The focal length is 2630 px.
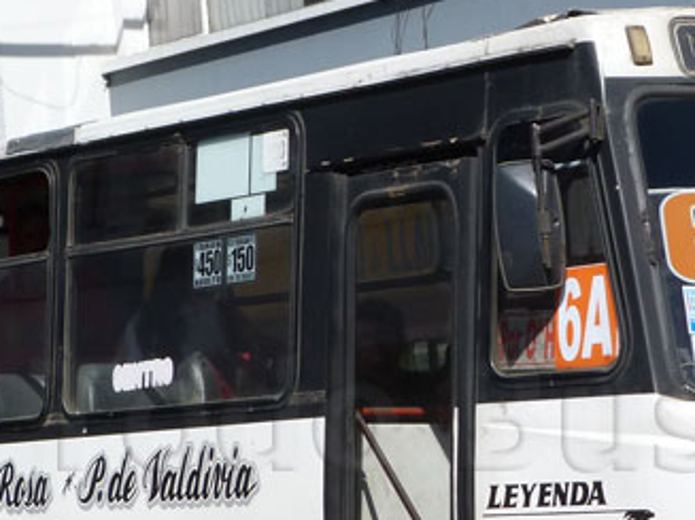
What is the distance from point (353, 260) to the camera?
9270mm

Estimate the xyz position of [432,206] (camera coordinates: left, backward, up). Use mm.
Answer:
(-289, -8951, 181)

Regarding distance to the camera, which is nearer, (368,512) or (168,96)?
(368,512)

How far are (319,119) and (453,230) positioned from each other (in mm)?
926

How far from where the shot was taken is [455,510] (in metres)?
8.64

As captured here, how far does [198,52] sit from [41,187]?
10.1m

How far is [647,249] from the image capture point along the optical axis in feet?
26.3

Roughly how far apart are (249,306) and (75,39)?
1257cm

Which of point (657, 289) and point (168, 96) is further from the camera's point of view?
point (168, 96)

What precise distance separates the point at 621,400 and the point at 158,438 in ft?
8.60

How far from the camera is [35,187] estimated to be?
10999 millimetres

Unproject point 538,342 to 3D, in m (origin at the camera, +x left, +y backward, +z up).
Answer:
(-0.61, -8.42, -0.27)

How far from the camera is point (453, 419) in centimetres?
870

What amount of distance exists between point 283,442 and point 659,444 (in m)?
1.95

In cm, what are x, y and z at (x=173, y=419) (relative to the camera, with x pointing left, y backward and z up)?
(66, -1003, -61)

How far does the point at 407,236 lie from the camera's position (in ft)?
29.7

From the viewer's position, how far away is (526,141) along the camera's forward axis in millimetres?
8538

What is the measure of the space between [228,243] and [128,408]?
2.83 feet

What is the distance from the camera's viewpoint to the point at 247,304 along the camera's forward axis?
971 cm

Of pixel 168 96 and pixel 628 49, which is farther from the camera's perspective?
pixel 168 96

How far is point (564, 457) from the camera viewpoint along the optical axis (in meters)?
8.23
